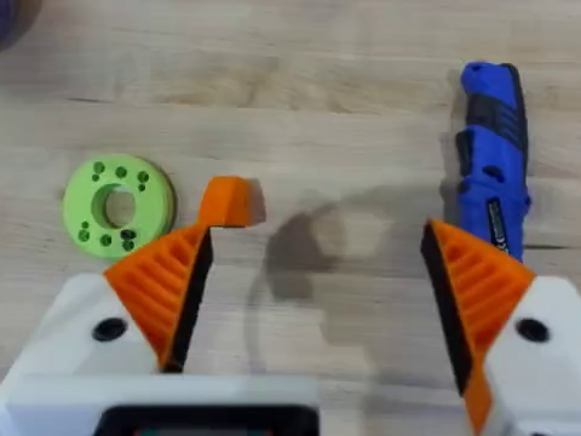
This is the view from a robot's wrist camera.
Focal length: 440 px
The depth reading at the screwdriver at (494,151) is 0.33 meters.
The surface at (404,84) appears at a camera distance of 0.37 meters.
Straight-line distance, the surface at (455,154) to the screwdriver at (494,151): 0.04 meters.
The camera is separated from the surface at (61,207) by 0.40 meters.
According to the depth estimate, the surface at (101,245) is 0.37 meters from the camera.
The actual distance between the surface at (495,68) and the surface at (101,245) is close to 0.35 meters.
